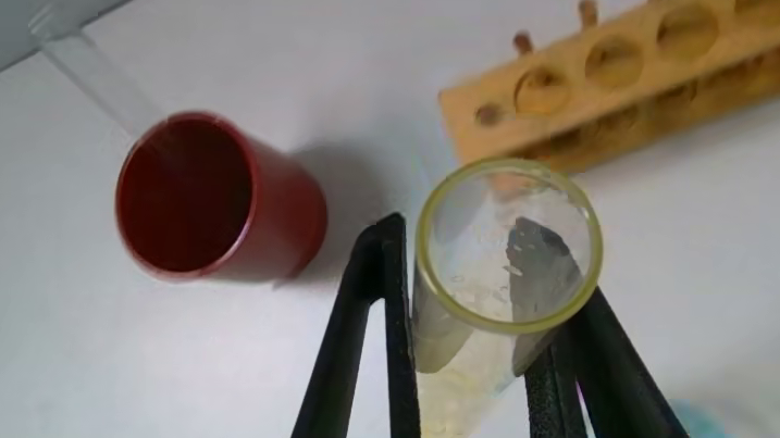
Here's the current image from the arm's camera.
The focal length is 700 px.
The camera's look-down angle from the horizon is 68 degrees.
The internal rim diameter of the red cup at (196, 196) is 8 cm.
